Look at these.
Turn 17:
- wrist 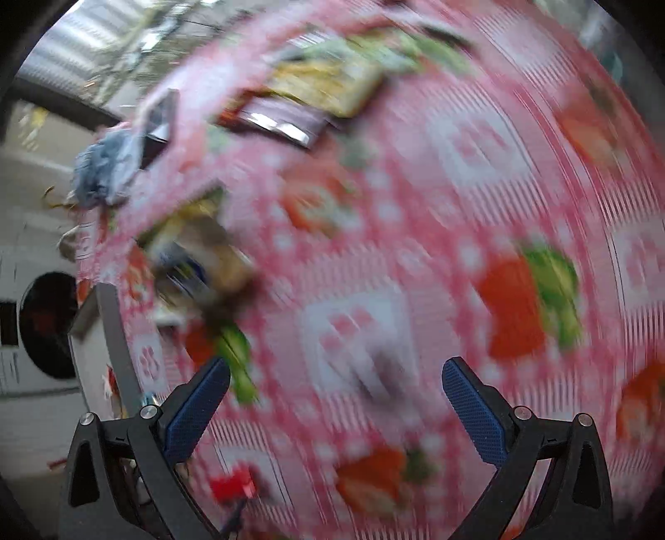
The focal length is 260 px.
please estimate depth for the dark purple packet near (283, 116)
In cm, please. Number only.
17.7
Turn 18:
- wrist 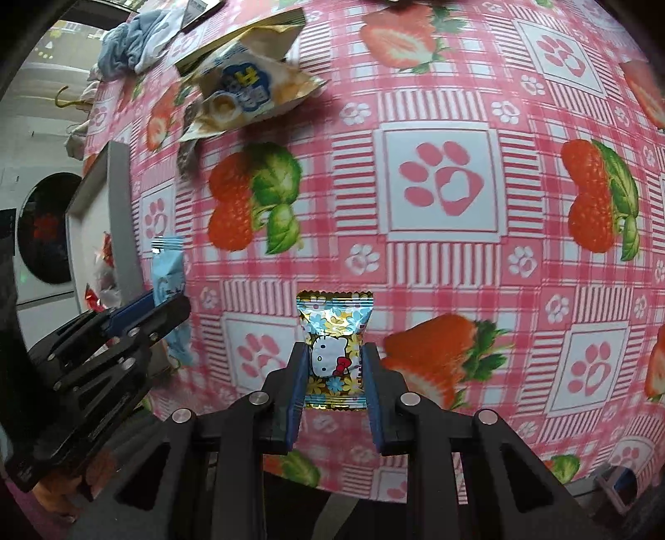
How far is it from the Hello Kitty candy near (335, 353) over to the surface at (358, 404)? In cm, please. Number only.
2.8
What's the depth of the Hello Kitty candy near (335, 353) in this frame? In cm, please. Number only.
11.3
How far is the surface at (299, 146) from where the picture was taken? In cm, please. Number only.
15.4
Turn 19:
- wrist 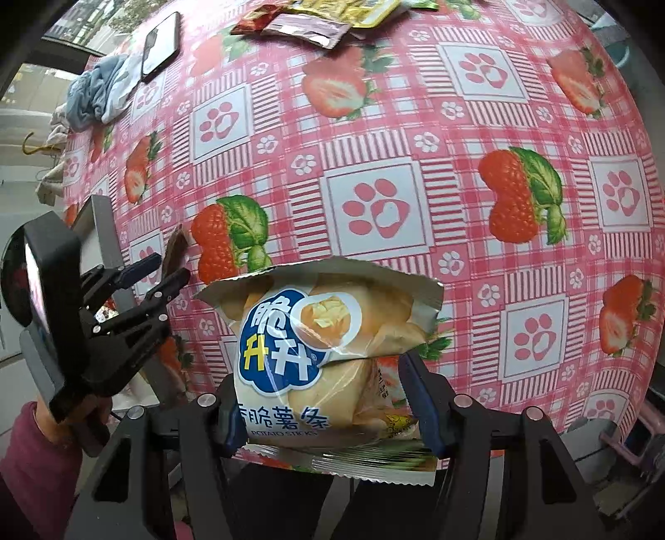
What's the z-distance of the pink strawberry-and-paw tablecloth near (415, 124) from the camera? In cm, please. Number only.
16.2
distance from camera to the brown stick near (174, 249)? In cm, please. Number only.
21.7
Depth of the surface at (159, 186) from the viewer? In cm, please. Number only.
21.3
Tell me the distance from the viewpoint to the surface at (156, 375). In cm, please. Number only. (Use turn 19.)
23.2
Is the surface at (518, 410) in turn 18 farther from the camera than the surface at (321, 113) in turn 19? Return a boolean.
False
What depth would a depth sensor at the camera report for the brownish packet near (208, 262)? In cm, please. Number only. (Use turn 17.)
17.2
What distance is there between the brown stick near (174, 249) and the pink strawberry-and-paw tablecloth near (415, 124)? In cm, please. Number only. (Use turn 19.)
24.3
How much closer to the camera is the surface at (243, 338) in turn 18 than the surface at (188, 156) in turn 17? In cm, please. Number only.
3.2
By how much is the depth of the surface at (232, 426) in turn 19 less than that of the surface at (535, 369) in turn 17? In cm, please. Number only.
6.0
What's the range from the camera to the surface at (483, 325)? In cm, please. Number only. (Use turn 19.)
17.6
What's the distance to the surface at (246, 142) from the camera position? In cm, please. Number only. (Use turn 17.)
20.1
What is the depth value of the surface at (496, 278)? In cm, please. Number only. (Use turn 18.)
13.3
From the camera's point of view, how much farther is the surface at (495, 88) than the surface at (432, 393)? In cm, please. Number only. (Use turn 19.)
5.9
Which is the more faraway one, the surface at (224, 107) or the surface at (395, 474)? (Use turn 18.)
surface at (395, 474)
